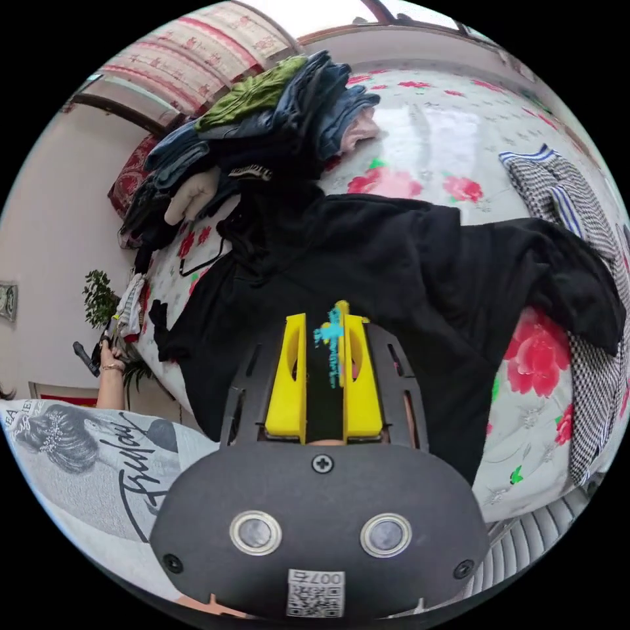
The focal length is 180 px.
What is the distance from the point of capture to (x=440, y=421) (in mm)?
214

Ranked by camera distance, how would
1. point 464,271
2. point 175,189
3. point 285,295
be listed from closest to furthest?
point 464,271 < point 285,295 < point 175,189

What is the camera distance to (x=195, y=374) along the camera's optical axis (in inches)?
17.34

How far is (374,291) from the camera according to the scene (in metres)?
0.288

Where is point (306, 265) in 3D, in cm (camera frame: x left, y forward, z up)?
(1.1, 35.3, 10.8)

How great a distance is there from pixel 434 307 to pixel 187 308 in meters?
0.640

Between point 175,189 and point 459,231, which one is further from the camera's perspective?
point 175,189

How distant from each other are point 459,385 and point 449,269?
175 mm

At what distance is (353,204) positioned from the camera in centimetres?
30.5

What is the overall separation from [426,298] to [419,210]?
165mm

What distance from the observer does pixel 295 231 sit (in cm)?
36.5

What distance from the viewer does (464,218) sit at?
24.4cm

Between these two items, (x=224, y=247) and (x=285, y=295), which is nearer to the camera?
(x=285, y=295)

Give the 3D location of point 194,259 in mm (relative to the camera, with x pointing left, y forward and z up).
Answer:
(476, 636, 247)

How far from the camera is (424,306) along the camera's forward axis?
0.245 metres

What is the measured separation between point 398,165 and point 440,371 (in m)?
0.452

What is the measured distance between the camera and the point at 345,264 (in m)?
0.320

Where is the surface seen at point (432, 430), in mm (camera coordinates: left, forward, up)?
(-183, 217, -166)

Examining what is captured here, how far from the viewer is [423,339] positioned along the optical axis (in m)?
0.233

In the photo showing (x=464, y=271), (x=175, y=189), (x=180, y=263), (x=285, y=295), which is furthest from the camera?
(x=180, y=263)

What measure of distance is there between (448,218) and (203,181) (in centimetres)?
75.3

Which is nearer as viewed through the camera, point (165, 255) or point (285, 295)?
point (285, 295)

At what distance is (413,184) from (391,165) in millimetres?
89
